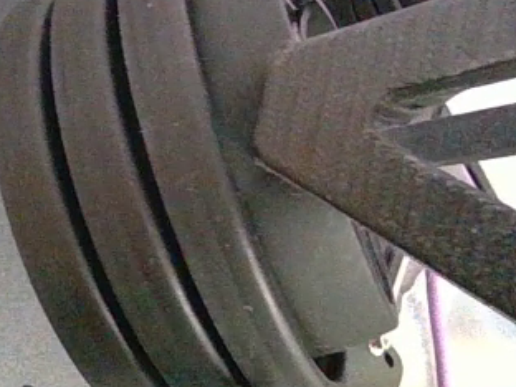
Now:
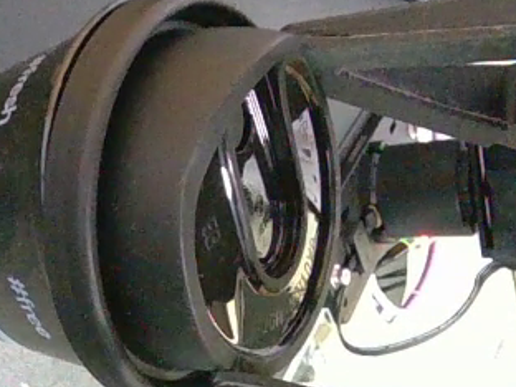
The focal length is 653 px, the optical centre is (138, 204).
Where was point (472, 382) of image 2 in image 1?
out of view
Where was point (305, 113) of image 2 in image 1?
moved
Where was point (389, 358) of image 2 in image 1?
out of view
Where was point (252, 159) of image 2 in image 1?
out of view
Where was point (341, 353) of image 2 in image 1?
out of view
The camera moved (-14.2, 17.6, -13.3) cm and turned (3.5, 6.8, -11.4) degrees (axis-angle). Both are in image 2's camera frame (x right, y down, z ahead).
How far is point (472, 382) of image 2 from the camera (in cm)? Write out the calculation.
Same point in image 1: out of view, so can't triangulate
Estimated depth ≈ 63.0 cm
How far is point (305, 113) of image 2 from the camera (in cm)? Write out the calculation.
Same point in image 1: it moved, so can't triangulate
Estimated depth ≈ 13.8 cm
